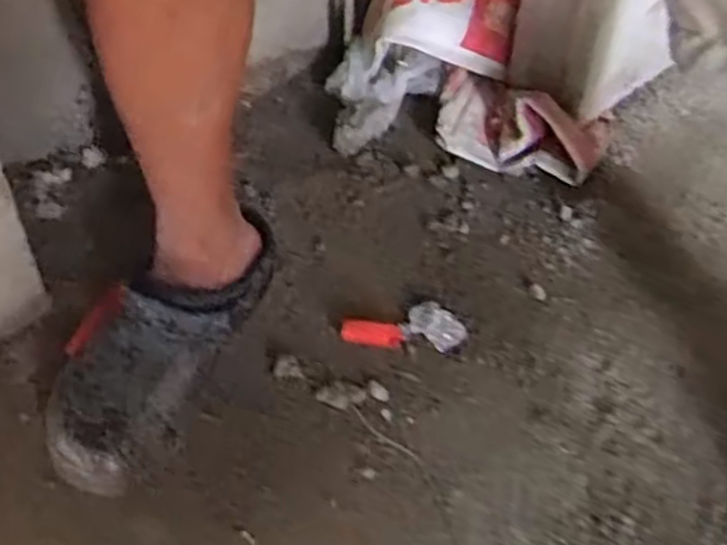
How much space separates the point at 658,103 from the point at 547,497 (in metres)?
0.52

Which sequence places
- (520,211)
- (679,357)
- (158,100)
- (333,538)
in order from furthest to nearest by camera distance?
1. (520,211)
2. (679,357)
3. (333,538)
4. (158,100)

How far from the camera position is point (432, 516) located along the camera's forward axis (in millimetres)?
672

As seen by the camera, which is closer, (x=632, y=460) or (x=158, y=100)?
(x=158, y=100)

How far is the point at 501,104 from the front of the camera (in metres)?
0.91

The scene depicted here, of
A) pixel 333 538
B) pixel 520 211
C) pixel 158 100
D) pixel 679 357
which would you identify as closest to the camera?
pixel 158 100

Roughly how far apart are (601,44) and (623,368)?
0.34 meters

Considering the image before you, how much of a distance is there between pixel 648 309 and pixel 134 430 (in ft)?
1.60

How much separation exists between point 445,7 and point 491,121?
0.13 metres

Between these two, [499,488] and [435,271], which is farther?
[435,271]

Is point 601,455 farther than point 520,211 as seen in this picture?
No

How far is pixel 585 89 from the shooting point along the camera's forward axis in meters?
0.92

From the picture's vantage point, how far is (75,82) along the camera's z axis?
805 mm

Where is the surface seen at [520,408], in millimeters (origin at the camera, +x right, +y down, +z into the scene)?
(131, 112, 749)

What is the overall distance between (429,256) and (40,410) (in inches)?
14.97

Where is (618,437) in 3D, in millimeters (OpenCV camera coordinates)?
(204, 131, 731)

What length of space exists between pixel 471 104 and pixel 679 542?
470mm

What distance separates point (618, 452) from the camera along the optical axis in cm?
72.2

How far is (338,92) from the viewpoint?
0.95 meters

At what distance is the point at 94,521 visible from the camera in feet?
2.13

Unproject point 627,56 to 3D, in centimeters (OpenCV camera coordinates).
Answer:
(28.4, -23.6, 92.2)

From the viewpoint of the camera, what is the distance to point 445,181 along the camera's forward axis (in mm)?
889

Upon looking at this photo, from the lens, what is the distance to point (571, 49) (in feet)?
2.87
